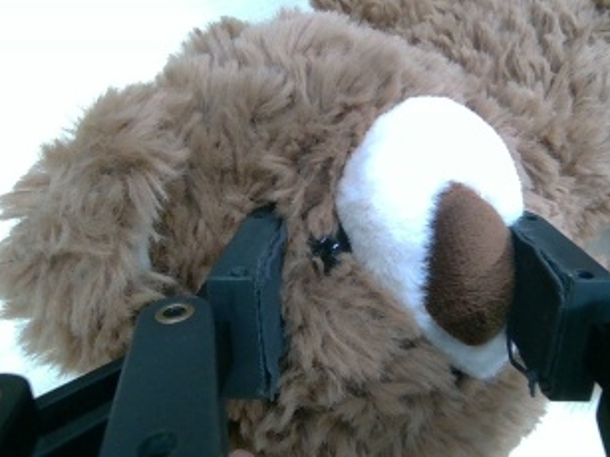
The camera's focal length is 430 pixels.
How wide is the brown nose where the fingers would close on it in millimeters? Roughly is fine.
around 19 mm
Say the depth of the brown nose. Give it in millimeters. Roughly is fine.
around 95 mm
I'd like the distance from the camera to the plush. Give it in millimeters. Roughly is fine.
around 113 mm
